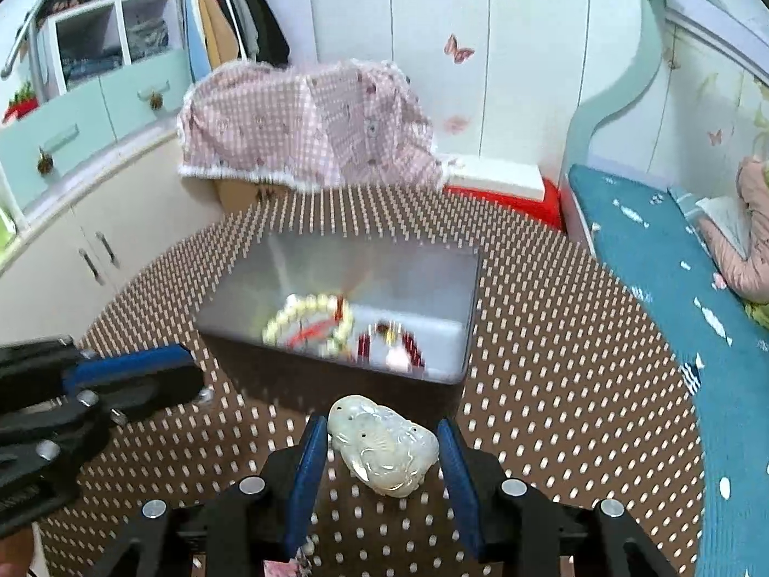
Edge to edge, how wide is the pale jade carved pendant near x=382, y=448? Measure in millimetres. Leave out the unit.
27
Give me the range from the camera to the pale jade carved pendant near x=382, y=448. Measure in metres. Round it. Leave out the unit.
0.11
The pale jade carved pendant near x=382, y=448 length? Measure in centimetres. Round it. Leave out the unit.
4
